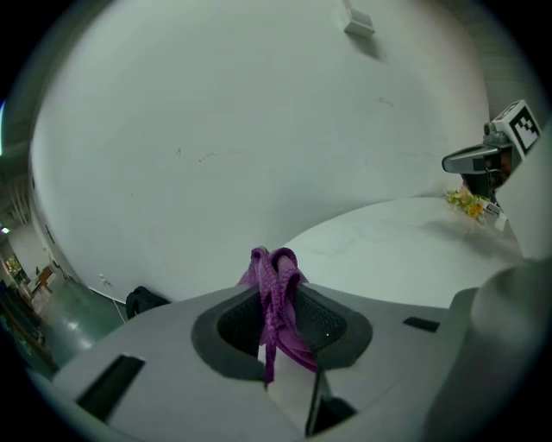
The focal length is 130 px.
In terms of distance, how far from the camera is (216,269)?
44.5 cm

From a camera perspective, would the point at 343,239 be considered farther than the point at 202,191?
No

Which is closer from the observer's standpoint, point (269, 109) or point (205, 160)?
point (269, 109)

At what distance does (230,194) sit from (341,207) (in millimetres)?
324

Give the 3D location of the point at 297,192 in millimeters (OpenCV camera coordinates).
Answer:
(51, -75, 342)

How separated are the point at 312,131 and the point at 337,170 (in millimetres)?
121

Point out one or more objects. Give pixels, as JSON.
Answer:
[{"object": "cloth", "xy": [276, 298]}]

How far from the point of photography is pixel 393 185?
0.352 m

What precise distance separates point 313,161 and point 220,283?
556mm

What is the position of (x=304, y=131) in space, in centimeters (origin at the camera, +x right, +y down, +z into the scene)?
(6.2, -21.1, 27.4)

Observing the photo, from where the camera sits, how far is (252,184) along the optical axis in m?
0.323

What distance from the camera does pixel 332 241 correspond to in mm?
244

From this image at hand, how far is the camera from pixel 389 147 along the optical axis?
0.968 feet

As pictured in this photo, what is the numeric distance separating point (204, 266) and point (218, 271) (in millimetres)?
56

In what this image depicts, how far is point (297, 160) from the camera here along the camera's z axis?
0.305m

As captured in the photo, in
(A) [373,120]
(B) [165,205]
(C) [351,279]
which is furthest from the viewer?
(B) [165,205]

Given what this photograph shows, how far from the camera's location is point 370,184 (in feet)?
1.135

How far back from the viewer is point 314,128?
271mm
